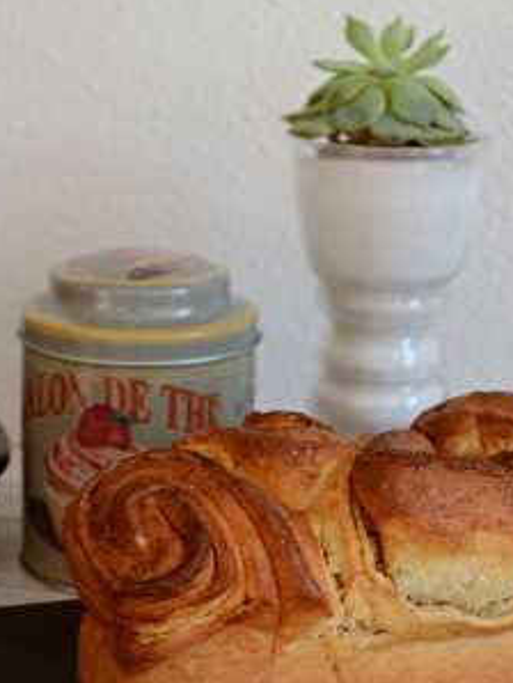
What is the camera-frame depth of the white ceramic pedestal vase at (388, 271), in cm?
97.9
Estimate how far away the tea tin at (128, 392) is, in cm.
91.9
